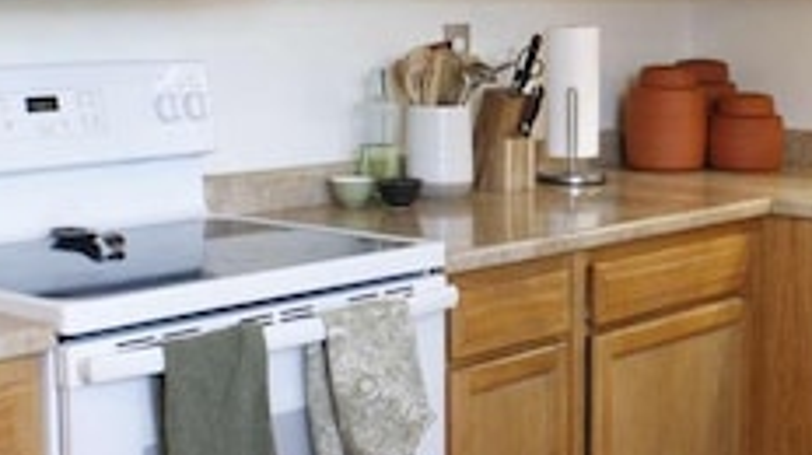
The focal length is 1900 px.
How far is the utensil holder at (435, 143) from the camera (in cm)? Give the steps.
Edge pixels: (439, 105), (439, 193)
Real size ≈ 18.0 cm
Size in the image = 193 - 105 = 88 px
Depth = focal length · real size / size in the image = 1900 · 18.0 / 88 = 388.6 cm
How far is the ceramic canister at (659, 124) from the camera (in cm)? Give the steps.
Edge pixels: (664, 64), (664, 173)
Real size ≈ 25.9 cm
Size in the image = 173 - 64 = 109 px
Depth = focal length · real size / size in the image = 1900 · 25.9 / 109 = 451.5 cm
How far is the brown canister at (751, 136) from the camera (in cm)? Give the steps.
Edge pixels: (746, 90), (746, 173)
Real size ≈ 19.6 cm
Size in the image = 173 - 90 = 83 px
Depth = focal length · real size / size in the image = 1900 · 19.6 / 83 = 448.7 cm
